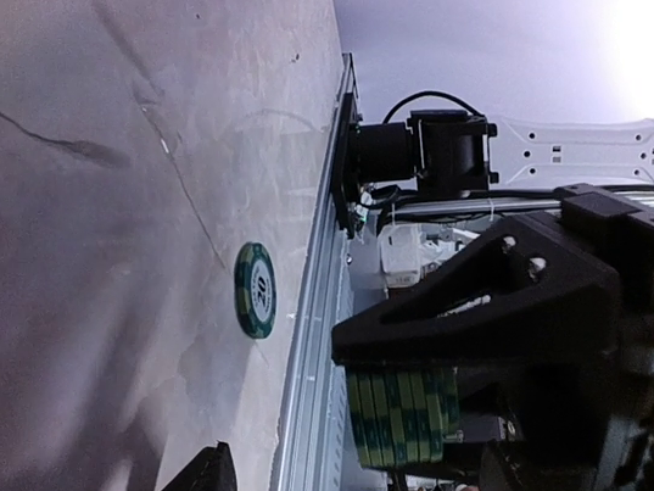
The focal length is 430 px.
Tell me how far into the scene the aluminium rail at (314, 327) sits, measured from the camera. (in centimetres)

27.6

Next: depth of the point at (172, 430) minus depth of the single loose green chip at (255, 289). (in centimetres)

-6.3

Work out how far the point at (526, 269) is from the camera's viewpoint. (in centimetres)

11.7

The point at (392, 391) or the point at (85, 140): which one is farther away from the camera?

point at (392, 391)

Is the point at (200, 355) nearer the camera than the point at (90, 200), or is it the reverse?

point at (90, 200)

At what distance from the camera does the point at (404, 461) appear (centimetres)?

10.8

